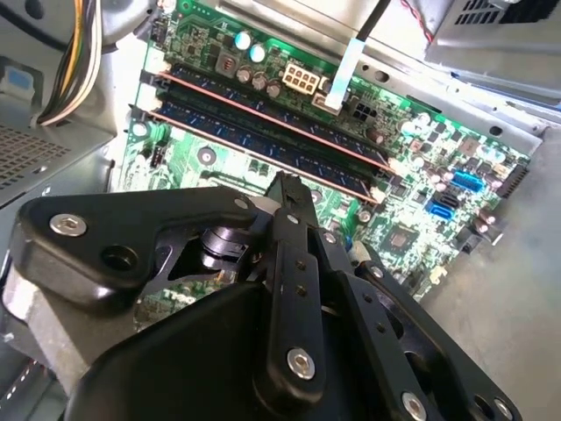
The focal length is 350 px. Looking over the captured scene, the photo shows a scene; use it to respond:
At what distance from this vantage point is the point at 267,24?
0.195 m

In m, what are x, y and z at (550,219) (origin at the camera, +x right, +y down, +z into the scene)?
(0.157, 0.006, 0.199)

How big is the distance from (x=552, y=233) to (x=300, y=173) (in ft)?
0.485

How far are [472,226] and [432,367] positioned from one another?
7.05 inches

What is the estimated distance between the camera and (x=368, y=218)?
0.240 metres

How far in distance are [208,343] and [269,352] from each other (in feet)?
0.040

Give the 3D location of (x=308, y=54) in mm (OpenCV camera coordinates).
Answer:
(16, -87, 194)

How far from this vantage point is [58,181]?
16.8 centimetres

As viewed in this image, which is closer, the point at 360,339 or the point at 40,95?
the point at 360,339

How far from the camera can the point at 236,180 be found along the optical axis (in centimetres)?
22.8

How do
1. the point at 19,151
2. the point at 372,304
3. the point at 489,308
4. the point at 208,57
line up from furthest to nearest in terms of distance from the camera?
the point at 489,308
the point at 208,57
the point at 19,151
the point at 372,304

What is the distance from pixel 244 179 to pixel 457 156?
0.449ft

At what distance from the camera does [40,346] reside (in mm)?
65

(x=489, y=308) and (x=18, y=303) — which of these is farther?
(x=489, y=308)

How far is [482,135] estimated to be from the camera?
21.4 centimetres

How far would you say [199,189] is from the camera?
10.7 cm

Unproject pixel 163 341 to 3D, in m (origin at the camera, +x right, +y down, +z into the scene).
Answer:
(-0.021, 0.024, 0.062)

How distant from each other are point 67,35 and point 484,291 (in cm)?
30.0

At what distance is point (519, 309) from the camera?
0.199 metres

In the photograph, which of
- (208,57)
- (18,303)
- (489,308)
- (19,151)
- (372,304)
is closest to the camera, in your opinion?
(18,303)

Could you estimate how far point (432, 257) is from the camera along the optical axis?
0.256 metres

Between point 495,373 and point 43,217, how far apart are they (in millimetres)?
236

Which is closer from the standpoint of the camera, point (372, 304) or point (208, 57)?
point (372, 304)
